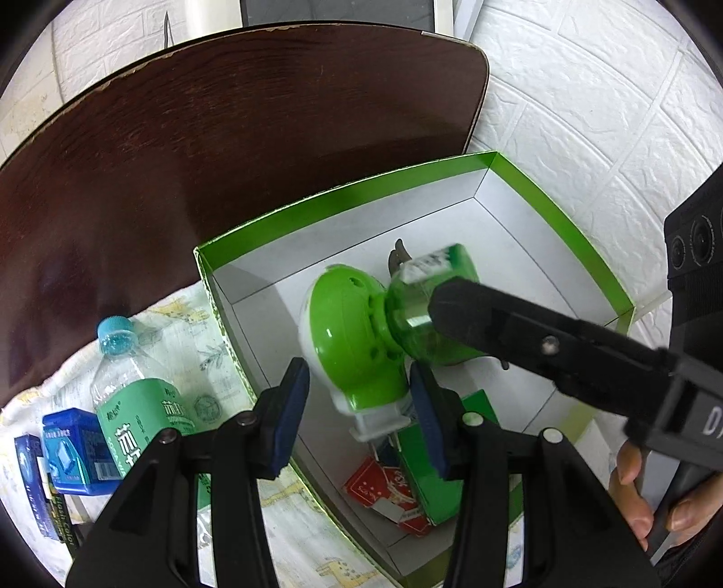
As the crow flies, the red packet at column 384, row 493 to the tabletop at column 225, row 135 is 21 cm.
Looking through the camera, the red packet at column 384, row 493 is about 13 cm away.
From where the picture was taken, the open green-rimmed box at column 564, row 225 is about 20 cm away.
